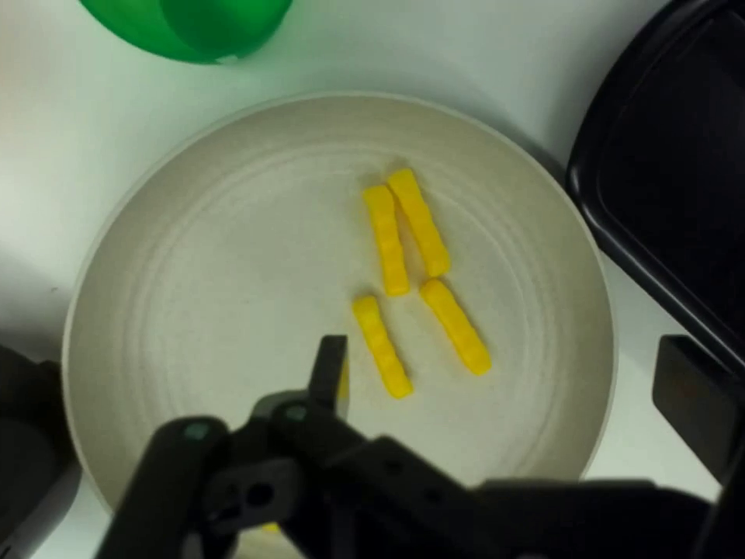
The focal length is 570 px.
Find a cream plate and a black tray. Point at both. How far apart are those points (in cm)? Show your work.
Cream plate: pixel (233, 266), depth ≈ 26.5 cm
Black tray: pixel (725, 164), depth ≈ 29.3 cm
Offset in the image plane ≈ 25.2 cm
Depth offset = 29.3 - 26.5 = 2.8 cm
Total distance = √(offset in the image plane² + depth offset²) = √(25.2² + 2.8²) = 25.4 cm
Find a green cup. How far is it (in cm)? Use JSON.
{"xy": [205, 32], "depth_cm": 23.8}
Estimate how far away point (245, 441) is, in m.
0.114
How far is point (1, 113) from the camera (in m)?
0.244
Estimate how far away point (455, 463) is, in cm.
29.6
